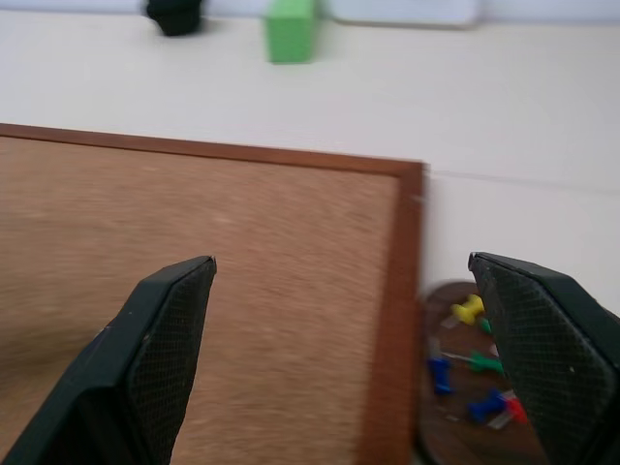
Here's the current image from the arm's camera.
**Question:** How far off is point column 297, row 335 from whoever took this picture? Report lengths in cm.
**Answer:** 15.4 cm

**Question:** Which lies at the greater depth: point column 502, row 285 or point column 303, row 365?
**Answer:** Point column 303, row 365

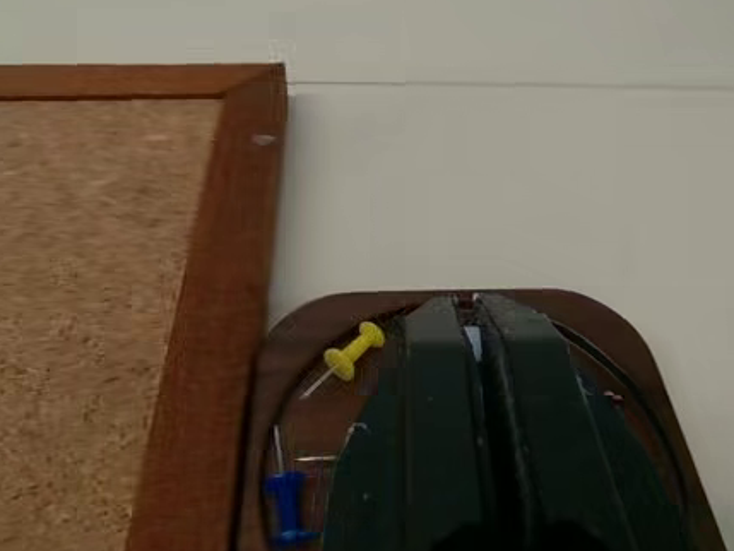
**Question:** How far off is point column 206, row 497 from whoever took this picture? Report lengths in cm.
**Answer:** 12.4 cm

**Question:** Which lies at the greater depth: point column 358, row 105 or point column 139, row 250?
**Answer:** Point column 358, row 105

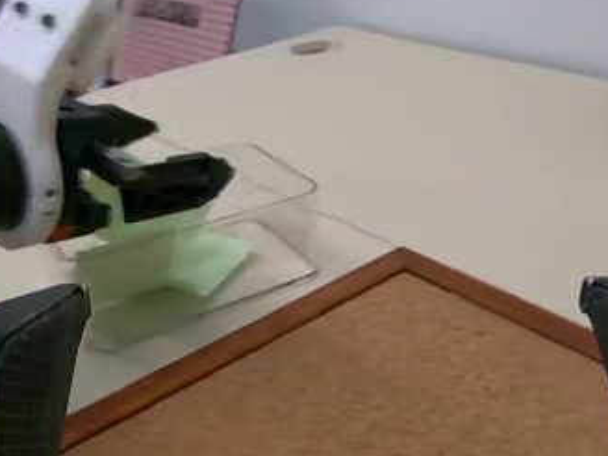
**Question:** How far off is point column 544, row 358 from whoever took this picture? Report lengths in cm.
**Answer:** 32.7 cm

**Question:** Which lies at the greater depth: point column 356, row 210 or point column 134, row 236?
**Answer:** Point column 356, row 210

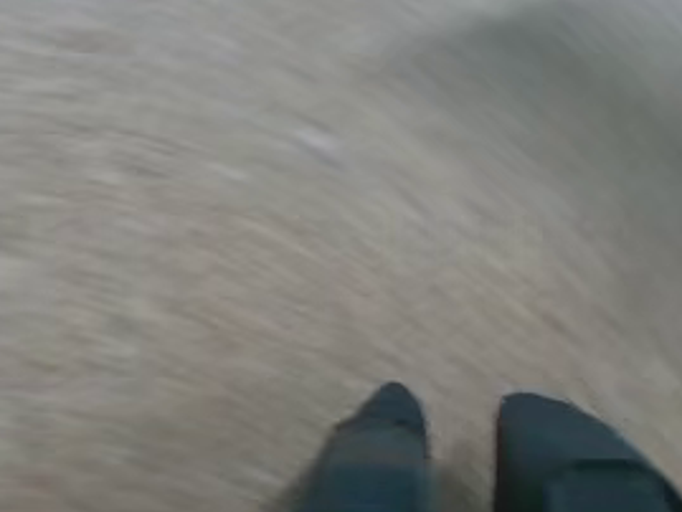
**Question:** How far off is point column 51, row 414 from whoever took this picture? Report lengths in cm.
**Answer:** 9.4 cm

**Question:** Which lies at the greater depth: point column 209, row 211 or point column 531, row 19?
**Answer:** Point column 531, row 19

